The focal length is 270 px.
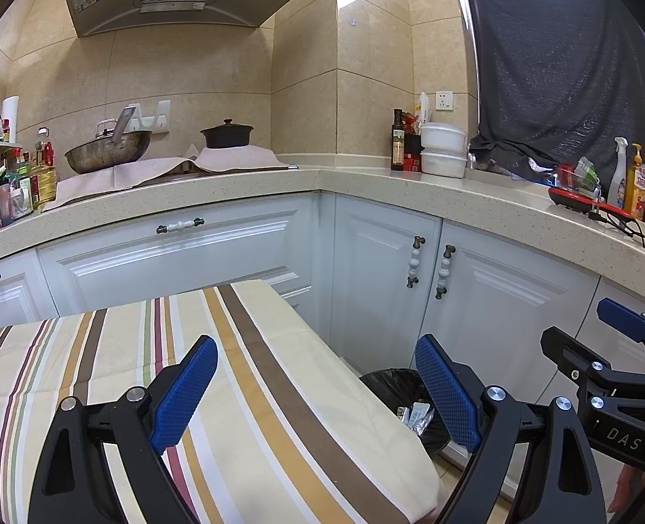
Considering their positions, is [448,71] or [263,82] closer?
[448,71]

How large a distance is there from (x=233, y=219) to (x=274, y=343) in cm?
38.7

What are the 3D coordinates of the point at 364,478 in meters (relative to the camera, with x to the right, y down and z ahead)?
(0.041, 0.200, 0.188)

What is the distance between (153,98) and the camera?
0.790m

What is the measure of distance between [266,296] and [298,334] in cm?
13.5

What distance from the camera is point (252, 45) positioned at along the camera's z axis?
94.6 cm

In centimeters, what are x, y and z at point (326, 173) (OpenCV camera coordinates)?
(1.2, -24.5, 71.4)

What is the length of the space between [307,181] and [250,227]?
20.3 centimetres

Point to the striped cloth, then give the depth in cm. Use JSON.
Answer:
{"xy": [237, 376], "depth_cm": 30.9}

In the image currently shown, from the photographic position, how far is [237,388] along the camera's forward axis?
0.291 meters

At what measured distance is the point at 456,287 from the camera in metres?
0.502

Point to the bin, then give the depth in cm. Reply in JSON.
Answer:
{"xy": [385, 382], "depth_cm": 60.3}

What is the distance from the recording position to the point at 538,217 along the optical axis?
1.031 feet

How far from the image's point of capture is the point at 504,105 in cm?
75.3

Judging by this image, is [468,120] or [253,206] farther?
[468,120]

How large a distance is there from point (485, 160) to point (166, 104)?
3.936ft

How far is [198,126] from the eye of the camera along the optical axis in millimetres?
962

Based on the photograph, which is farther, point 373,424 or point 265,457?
point 373,424

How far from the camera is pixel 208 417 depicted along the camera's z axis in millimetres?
244
